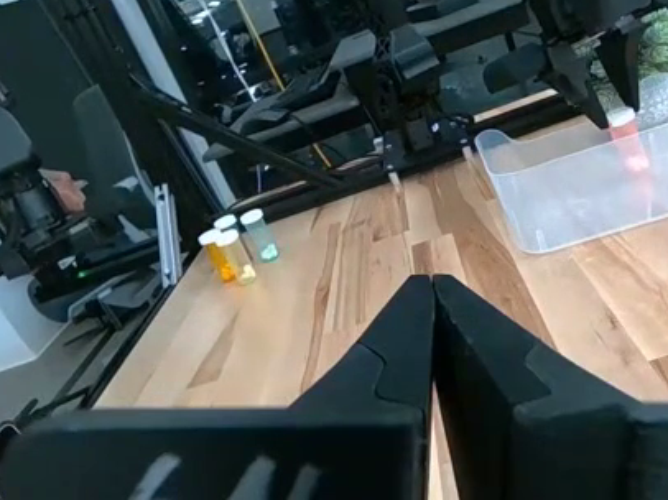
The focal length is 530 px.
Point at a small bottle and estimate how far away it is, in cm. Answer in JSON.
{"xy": [252, 221], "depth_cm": 62.7}
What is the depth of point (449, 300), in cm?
9.1
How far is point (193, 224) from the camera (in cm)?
77.4
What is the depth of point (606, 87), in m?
0.492
